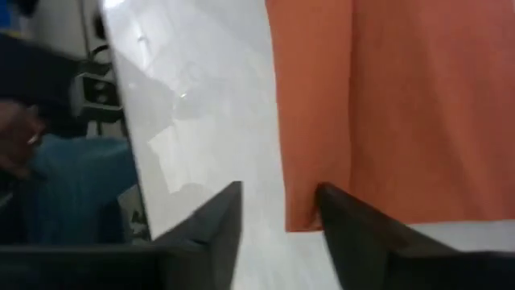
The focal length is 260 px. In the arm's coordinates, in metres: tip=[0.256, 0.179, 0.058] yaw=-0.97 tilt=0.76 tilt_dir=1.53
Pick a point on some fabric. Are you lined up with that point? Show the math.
Fabric: pixel (396, 68)
Spot straight below the gripper: (336, 183)
Error right in the picture ≈ 0.035 m
Error up in the picture ≈ 0.062 m
Picture right, in the arm's axes = (cos(yaw), sin(yaw)) = (cos(-0.97), sin(-0.97)) = (0.565, -0.825)
Picture up, in the arm's axes = (-sin(yaw), cos(yaw)) = (0.825, 0.565)
Move = error right * picture right + error up * picture up = 0.035 * (0.565, -0.825) + 0.062 * (0.825, 0.565) = (0.071, 0.006) m
Target = tip + move = (0.256, 0.179) + (0.071, 0.006) = (0.327, 0.185) m
Length of the move = sqrt(0.071^2 + 0.006^2) = 0.071 m
Lined up (within 0.02 m)? 0.071 >= 0.02, so no
